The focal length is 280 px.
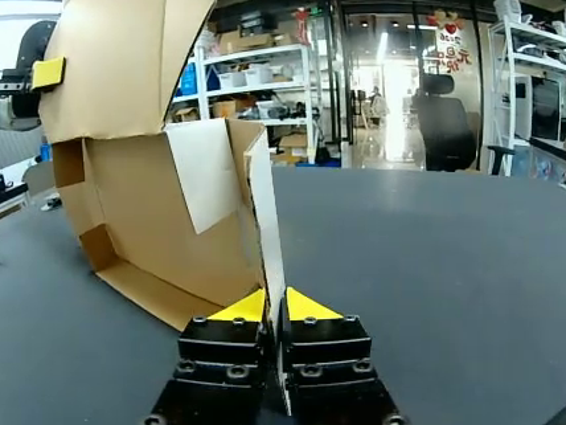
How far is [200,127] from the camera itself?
110 millimetres

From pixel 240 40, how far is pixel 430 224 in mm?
2671

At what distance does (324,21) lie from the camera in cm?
233.6

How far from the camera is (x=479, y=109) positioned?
2.37m

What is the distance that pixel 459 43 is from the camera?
214.2cm

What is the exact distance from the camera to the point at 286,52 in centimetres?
230.3

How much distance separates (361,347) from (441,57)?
327.2 cm

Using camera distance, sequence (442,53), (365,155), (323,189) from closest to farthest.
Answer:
(323,189) < (442,53) < (365,155)

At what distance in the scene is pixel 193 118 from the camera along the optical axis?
290.4cm

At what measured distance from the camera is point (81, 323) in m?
0.17

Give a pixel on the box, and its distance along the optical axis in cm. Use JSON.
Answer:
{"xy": [136, 21], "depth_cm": 9.7}

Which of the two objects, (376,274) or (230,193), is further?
(376,274)

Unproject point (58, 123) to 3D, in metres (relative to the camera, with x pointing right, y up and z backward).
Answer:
(-0.182, 0.068, -0.163)

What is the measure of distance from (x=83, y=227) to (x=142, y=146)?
0.497 ft

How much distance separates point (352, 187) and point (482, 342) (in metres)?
0.34

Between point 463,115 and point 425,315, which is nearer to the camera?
point 425,315

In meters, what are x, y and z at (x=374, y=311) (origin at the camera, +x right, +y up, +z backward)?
(0.066, -0.072, -0.185)

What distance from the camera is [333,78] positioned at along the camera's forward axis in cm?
235.1
